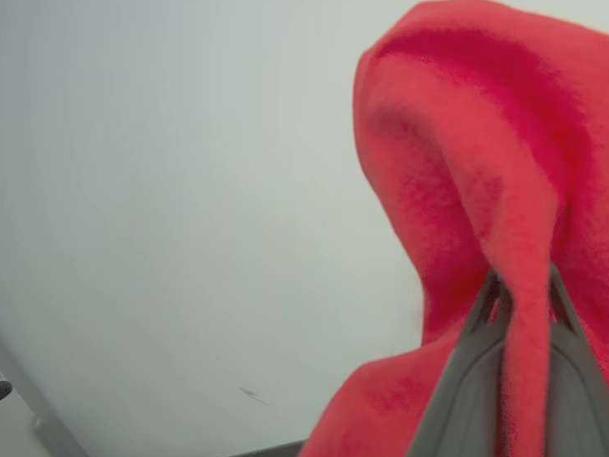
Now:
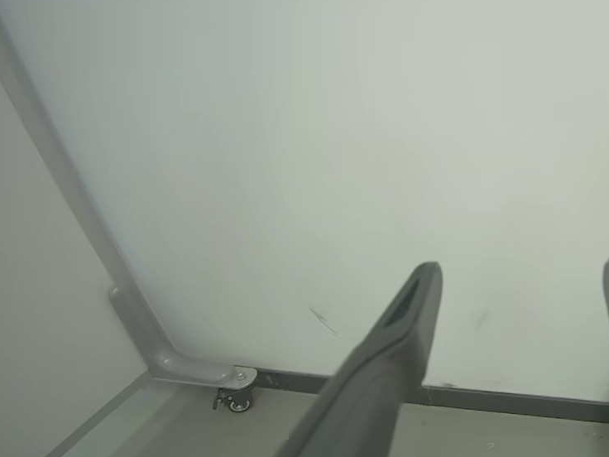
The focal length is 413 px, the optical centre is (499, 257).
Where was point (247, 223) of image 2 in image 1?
[167, 324]
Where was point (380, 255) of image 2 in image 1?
[293, 320]
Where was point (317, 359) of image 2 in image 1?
[253, 437]
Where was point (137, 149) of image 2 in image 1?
[53, 282]
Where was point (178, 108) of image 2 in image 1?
[92, 238]
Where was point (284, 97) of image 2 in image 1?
[190, 211]
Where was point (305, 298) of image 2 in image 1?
[232, 378]
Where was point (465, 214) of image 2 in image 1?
[356, 268]
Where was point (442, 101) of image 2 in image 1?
[319, 190]
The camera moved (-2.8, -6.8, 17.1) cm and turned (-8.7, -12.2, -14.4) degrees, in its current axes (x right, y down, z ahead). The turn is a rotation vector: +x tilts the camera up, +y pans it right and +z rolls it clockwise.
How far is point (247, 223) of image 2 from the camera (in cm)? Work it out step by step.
Same point in image 1: (167, 324)
Lens distortion: too large to triangulate
Depth ≈ 56.5 cm
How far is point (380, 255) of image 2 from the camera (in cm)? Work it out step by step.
Same point in image 1: (293, 320)
Lens distortion: small
Without the rotation = (293, 320) rotated by (8.7, 12.2, 14.4) degrees = (393, 216)
Parallax in y = 216 - 255 = -39 px
Pixels from centre = 216 - 257 = -41 px
Depth = (focal length × move down - pixels from centre × move ahead) / parallax = (413 × (-6.8) - (-41) × 17.1) / (-39) = (-2808.4 - (-701.1)) / (-39) = -2107.3 / (-39) = 54.0 cm
